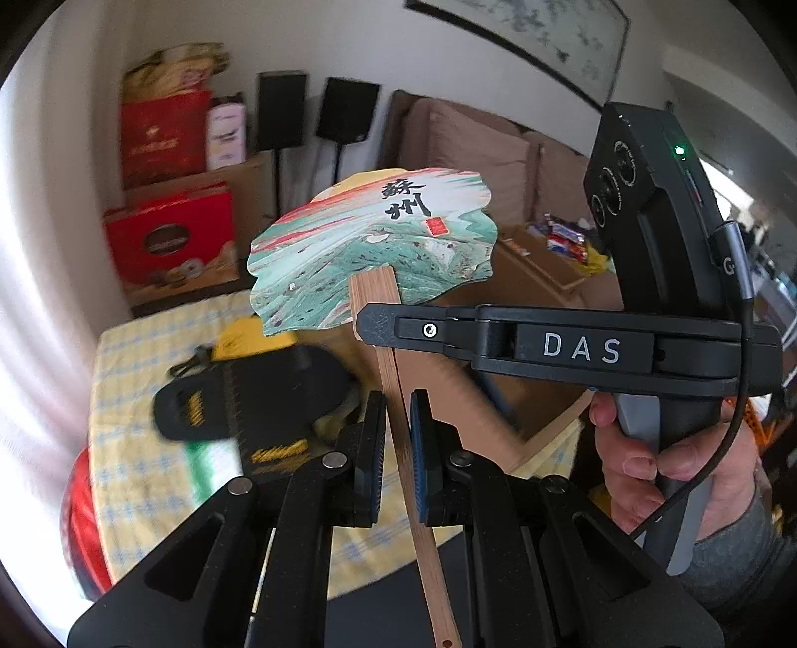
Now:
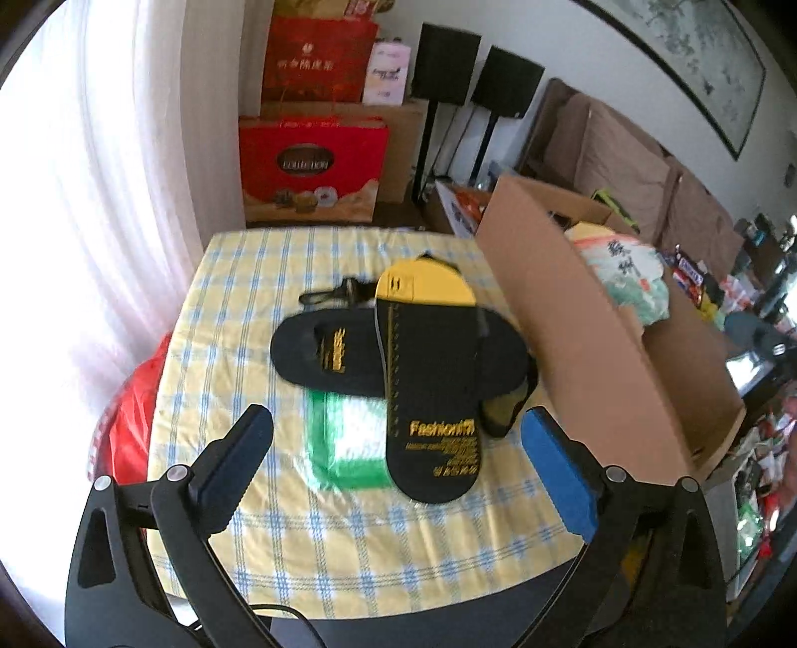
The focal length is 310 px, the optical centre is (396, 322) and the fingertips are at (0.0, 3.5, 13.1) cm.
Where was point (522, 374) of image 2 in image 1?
[344, 391]
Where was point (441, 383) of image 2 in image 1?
[273, 416]
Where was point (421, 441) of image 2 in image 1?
[263, 466]
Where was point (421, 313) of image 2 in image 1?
[252, 363]
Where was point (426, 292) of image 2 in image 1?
[253, 345]
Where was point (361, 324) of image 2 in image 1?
[210, 383]
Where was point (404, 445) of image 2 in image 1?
[252, 471]
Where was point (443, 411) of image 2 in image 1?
[279, 437]
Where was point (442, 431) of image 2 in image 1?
[279, 454]
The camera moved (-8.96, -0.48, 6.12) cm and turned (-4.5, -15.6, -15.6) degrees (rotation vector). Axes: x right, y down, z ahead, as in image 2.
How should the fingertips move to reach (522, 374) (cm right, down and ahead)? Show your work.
In image 1: (344, 391)
Lens distortion: too large to triangulate
Depth: about 24.9 cm
Right of the camera: about 10.8 cm
Down from the camera: about 4.4 cm
Offset = (right, down, depth) - fingertips = (10.8, 4.4, 24.9) - (0.0, 3.5, 13.1) = (10.8, 0.9, 11.8) cm
If I closed now, would that point be between the fingertips? no
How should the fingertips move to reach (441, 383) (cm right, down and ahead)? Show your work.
In image 1: (273, 416)
Lens distortion: too large to triangulate
Depth: about 22.9 cm
Right of the camera = (x - centre x) * depth / focal length = (441 - 396) * 22.9 / 310 = 3.3 cm
Down from the camera = (y - centre y) * depth / focal length = (383 - 322) * 22.9 / 310 = 4.5 cm
Offset = (right, down, depth) - fingertips = (3.3, 4.5, 22.9) - (0.0, 3.5, 13.1) = (3.3, 1.0, 9.8) cm
If I closed now, would that point be between the fingertips? no
